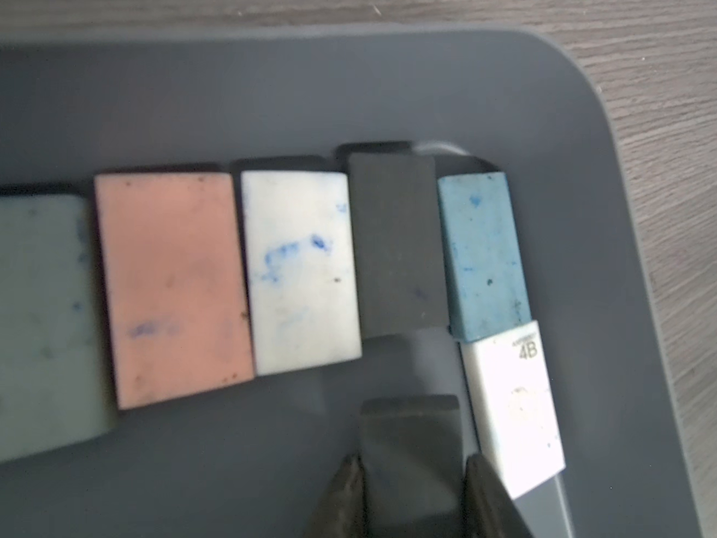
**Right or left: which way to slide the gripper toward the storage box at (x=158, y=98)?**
left

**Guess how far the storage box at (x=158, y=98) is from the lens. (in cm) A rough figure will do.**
~7 centimetres

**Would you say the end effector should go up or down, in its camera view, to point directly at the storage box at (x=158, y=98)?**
up

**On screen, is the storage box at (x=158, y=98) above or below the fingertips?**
above

